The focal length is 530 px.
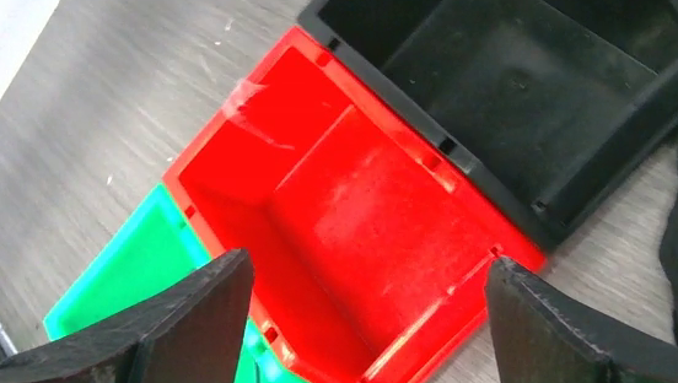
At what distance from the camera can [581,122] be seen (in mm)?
282

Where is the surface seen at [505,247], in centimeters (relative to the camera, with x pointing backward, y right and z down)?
(-24.2, 7.8, 2.6)

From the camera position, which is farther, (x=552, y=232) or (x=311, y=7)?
(x=311, y=7)

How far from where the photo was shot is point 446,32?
0.338 m

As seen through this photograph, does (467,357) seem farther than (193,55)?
No

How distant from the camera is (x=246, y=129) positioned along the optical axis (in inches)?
12.45

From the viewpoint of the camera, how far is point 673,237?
0.241 metres

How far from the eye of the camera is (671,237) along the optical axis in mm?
242

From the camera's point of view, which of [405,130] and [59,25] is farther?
[59,25]

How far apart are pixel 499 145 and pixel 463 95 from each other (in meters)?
0.041

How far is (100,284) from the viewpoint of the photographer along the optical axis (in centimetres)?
33.3

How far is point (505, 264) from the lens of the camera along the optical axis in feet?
0.432

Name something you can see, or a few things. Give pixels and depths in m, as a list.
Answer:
- red plastic bin (354,222): 0.338 m

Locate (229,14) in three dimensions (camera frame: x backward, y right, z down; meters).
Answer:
(-0.447, -0.089, -0.146)

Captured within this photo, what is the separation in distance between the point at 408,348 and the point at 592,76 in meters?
0.178

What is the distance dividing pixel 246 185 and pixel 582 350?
29.0 cm

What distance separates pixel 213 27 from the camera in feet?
1.483

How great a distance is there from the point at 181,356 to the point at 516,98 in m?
0.258
